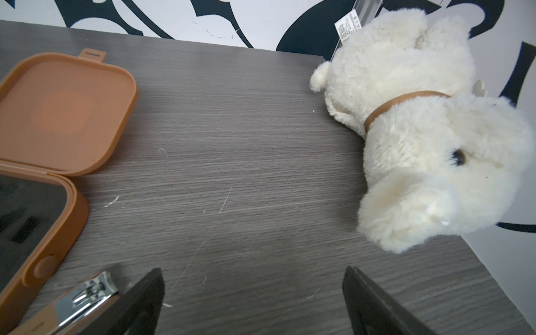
Input: How do I get my jaws over to the brown case at [57, 116]? Need all three directions. (in cm)
Output: left 17.5, up 5.3, forward 9.7
Input: what move, relative to the hand itself, reaches the brown-handled clipper at [81, 299]
(in cm)
Output: left 10.9, down 2.8, forward 0.4
